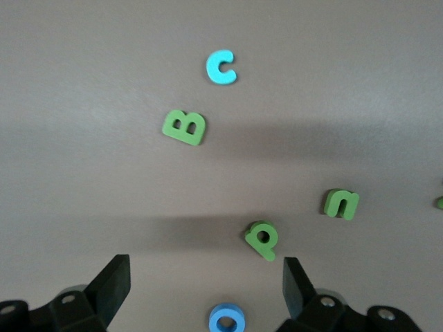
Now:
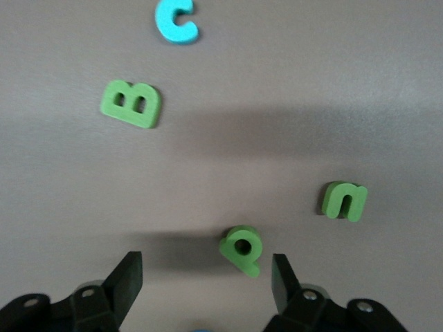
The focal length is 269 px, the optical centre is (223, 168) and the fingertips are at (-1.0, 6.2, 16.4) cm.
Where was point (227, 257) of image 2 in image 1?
[250, 244]
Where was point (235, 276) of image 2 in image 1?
[256, 259]
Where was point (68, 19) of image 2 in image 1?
[141, 64]
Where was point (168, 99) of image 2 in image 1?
[211, 124]
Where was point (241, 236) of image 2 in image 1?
[262, 229]
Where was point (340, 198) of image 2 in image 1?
[338, 202]
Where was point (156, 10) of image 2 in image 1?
[207, 61]
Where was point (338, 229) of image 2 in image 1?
[336, 225]
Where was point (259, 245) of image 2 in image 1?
[275, 235]
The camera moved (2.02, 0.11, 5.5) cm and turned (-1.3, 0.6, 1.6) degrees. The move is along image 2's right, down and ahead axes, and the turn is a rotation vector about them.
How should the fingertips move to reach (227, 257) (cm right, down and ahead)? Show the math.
In image 1: (250, 244)
Lens distortion: small
With the camera's turn undone = (250, 244) rotated by (1.3, -0.6, -1.6) degrees = (249, 237)
Shift in x = 249 − 227 = 22 px
Pixels from centre = 249 − 223 = 26 px
Depth = (focal length × move right − pixels from centre × move ahead) ÷ shift = (269 × 2.02 − 26 × 5.5) ÷ 22 = (543.38 − 143) ÷ 22 = 400.38 ÷ 22 = 18.2 cm
Right of the camera = (x − centre x) × depth ÷ focal length = (227 − 223) × 18.2 ÷ 269 = 0.3 cm
Down from the camera = (y − centre y) × depth ÷ focal length = (257 − 168) × 18.2 ÷ 269 = 6.0 cm
From the fingertips = (right, down, depth) − fingertips = (0.3, 6.0, 18.2) − (-1.0, 6.2, 16.4) = (1.3, -0.2, 1.8) cm
Would the fingertips close on that exact spot? no
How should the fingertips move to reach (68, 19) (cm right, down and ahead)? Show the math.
In image 1: (141, 64)
Lens distortion: small
With the camera's turn undone = (141, 64) rotated by (1.3, -0.6, -1.6) degrees = (134, 59)
Shift in x = 134 − 68 = 66 px
Pixels from centre = 134 − 223 = -89 px
Depth = (focal length × move right − pixels from centre × move ahead) ÷ shift = (269 × 2.02 − (-89) × 5.5) ÷ 66 = (543.38 − (-489.5)) ÷ 66 = 1032.88 ÷ 66 = 15.6 cm
Right of the camera ≈ -9.1 cm
Down from the camera ≈ -8.8 cm
From the fingertips = (right, down, depth) − fingertips = (-9.1, -8.8, 15.6) − (-1.0, 6.2, 16.4) = (-8.1, -15.0, -0.8) cm
Would the fingertips close on that exact spot? no
